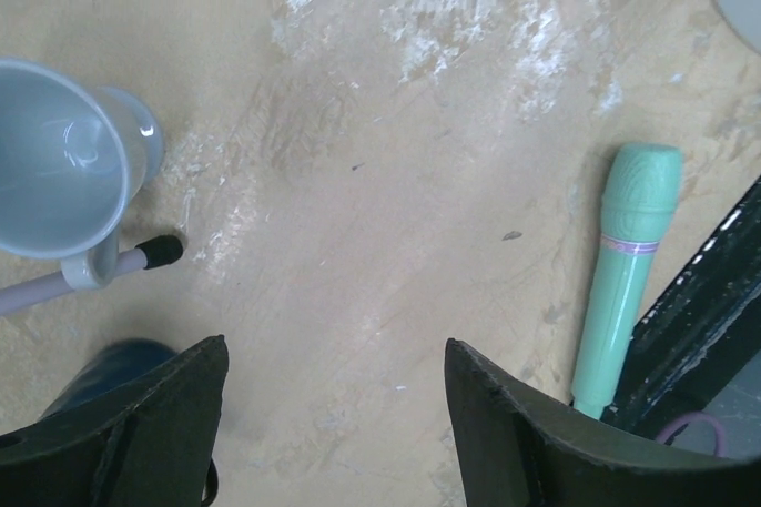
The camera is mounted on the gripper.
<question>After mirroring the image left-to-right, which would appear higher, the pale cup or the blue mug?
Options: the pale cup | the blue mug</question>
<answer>the pale cup</answer>
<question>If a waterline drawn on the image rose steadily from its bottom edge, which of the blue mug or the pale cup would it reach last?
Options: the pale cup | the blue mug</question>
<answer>the pale cup</answer>
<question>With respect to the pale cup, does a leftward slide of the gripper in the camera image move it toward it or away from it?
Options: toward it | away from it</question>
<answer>toward it</answer>
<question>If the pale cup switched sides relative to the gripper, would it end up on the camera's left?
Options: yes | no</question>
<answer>no</answer>
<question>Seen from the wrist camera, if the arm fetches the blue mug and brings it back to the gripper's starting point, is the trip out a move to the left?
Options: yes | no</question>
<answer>yes</answer>
